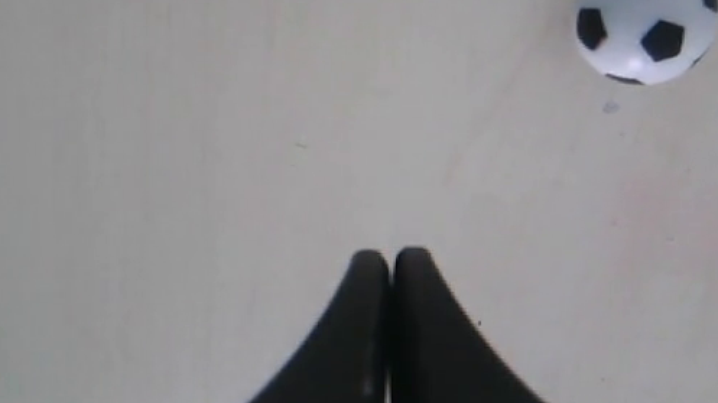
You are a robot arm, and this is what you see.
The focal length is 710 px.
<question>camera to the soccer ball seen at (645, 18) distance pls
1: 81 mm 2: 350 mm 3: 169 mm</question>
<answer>3</answer>
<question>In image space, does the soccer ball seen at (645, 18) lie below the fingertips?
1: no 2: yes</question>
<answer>1</answer>
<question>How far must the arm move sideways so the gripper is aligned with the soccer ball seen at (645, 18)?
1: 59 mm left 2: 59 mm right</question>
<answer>2</answer>
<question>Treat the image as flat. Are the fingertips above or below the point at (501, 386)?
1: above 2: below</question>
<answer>1</answer>
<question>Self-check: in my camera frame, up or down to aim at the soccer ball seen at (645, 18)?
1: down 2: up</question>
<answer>2</answer>
